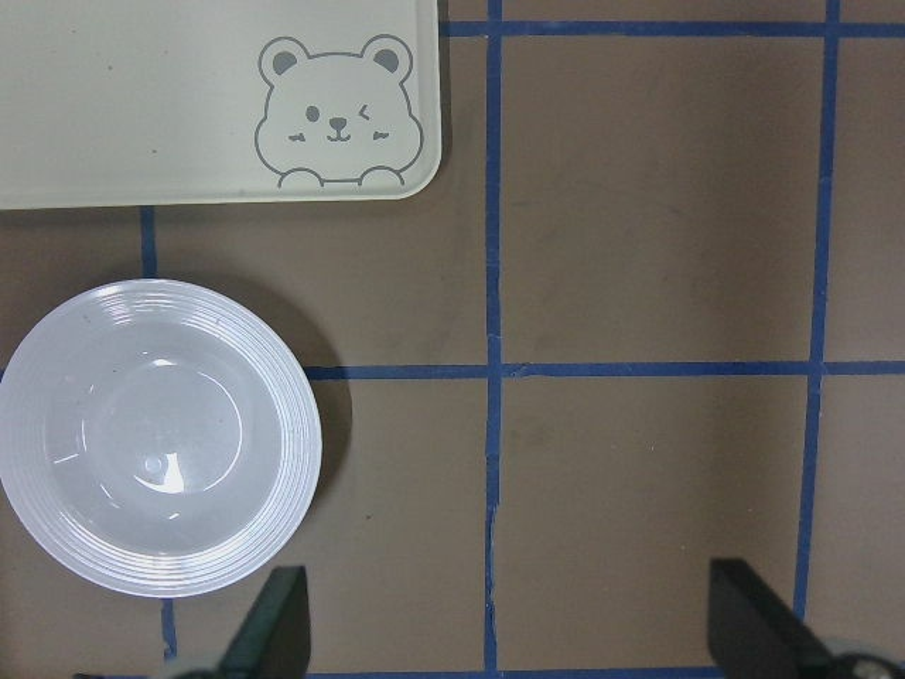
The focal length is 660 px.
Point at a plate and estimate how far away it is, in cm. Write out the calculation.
Pixel: (156, 456)
Edges: (161, 280), (161, 597)
Size in the image = 597 - 280 = 317 px
Real size ≈ 22.5 cm
Distance from the camera = focal length * real size / size in the image = 660 * 22.5 / 317 = 46.8 cm
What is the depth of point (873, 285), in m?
0.48
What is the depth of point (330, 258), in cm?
46.7
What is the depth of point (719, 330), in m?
0.48
